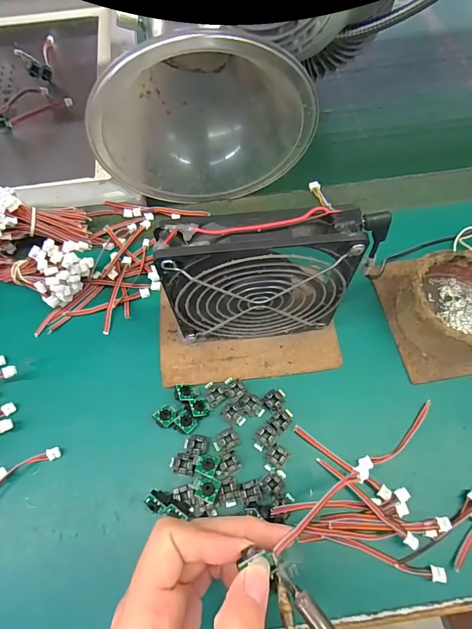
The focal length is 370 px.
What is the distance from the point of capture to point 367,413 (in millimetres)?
277

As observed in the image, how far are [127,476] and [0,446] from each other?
3.96 inches

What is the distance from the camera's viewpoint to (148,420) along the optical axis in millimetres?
276

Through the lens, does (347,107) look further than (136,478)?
Yes

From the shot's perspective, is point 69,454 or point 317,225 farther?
point 69,454

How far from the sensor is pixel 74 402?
0.947ft

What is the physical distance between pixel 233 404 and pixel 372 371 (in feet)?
0.375

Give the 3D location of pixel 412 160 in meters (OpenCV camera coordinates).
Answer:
(0.194, -0.169, 0.403)

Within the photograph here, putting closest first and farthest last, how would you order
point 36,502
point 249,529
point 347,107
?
point 249,529, point 36,502, point 347,107

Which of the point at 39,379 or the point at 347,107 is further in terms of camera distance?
the point at 347,107

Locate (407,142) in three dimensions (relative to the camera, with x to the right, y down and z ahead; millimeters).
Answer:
(192, -192, 411)

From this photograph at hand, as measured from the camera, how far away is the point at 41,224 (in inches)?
13.09

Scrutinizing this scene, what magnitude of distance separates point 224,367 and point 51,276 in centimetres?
15.1

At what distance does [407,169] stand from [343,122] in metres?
0.095

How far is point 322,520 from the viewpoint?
244mm

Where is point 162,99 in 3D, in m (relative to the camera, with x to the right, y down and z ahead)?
(-0.066, -0.194, 0.331)

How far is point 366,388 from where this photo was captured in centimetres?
28.6

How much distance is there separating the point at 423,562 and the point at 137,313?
272 mm

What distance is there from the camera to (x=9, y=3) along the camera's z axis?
52.4 centimetres

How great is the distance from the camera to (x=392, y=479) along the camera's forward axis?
10.01 inches

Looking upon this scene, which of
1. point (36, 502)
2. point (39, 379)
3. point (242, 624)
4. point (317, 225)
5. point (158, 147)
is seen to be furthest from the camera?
point (158, 147)

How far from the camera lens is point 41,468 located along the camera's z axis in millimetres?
267

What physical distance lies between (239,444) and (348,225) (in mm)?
169
